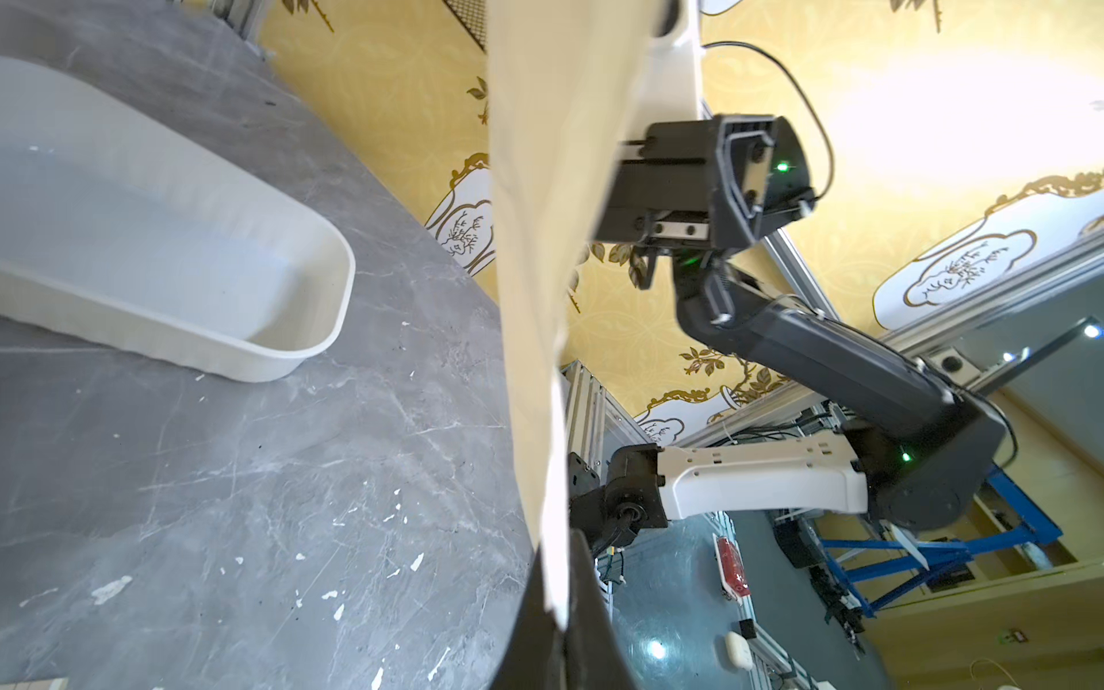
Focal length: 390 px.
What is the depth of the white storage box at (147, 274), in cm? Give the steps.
Physical span ≈ 16.7 cm
Endpoints: (127, 349), (185, 138)
Apparent span = √((185 - 127)² + (349 - 138)²) = 219 px
Depth = focal length × physical span / apparent span = 390 × 16.7 / 219 = 29.7 cm
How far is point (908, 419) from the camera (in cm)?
32.0
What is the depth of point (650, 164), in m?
0.216
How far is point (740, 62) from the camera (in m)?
0.511
